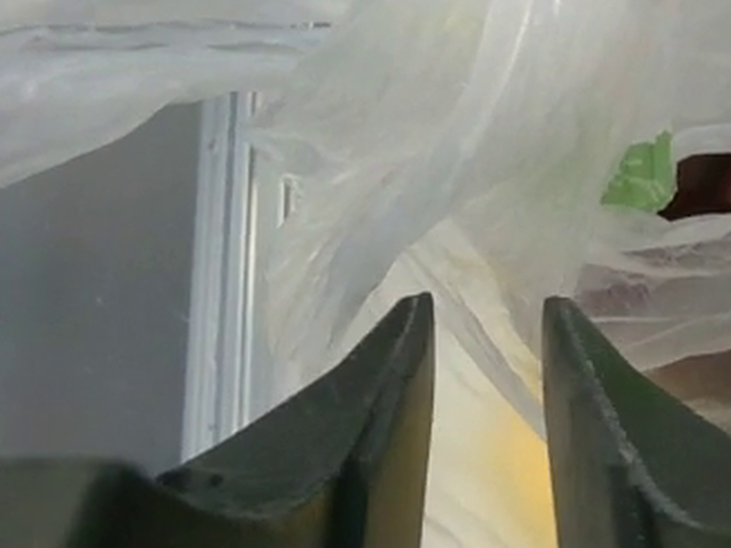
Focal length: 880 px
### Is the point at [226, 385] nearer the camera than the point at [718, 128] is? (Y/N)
N.

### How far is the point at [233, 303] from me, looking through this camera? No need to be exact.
~482 mm.

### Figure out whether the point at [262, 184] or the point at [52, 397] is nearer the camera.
The point at [262, 184].

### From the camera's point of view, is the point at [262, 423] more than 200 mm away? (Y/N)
N.

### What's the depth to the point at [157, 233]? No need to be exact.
~543 mm.

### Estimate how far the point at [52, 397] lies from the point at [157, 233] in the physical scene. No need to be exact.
~133 mm.

